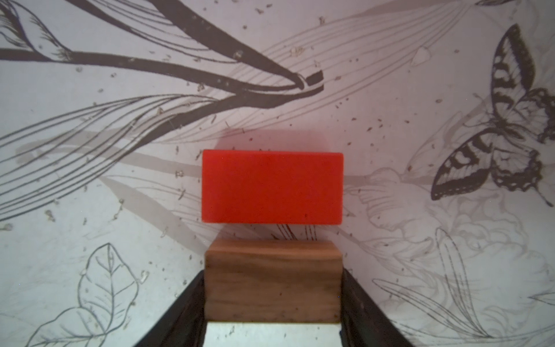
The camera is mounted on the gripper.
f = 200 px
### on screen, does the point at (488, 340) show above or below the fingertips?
below

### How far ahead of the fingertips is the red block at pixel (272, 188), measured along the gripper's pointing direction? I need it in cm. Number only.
0.9

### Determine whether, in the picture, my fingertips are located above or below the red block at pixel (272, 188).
below

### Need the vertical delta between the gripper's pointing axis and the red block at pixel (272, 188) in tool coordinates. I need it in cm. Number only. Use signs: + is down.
-4.4

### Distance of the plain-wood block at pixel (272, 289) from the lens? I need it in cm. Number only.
8.2

